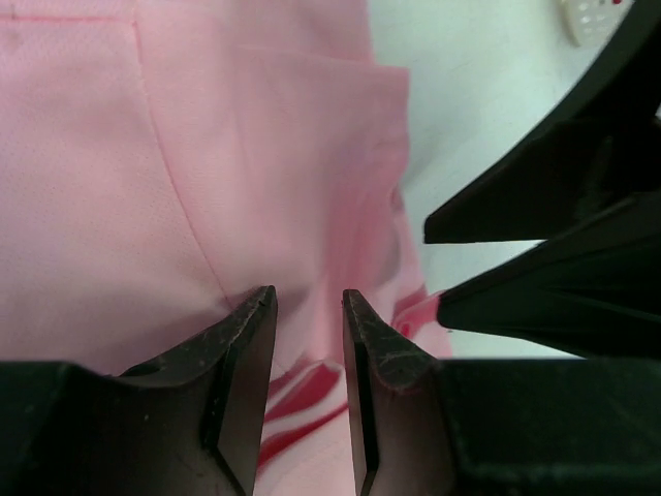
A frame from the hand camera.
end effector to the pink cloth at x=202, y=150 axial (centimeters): 2.6
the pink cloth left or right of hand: left
